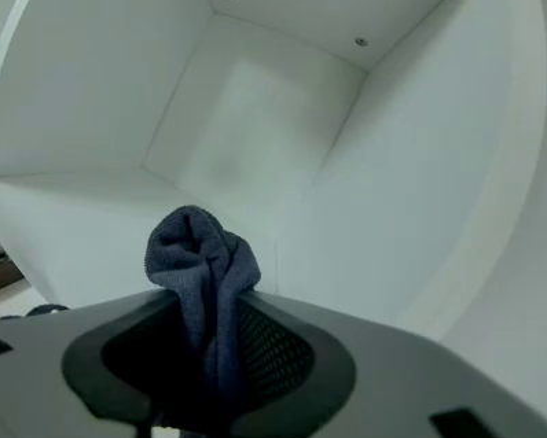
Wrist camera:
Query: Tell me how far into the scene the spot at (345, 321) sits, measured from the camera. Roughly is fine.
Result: 8 centimetres
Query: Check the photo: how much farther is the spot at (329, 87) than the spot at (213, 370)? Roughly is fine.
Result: 16 centimetres
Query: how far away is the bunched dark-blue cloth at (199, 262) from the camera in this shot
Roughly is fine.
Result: 11 centimetres
